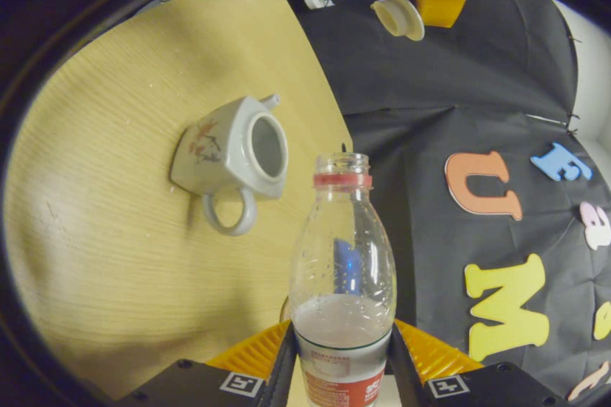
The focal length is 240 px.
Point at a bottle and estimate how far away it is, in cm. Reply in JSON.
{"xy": [343, 278], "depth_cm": 10.6}
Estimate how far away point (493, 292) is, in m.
0.581
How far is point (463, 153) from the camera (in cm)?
65.5
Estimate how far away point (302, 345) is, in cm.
11.5
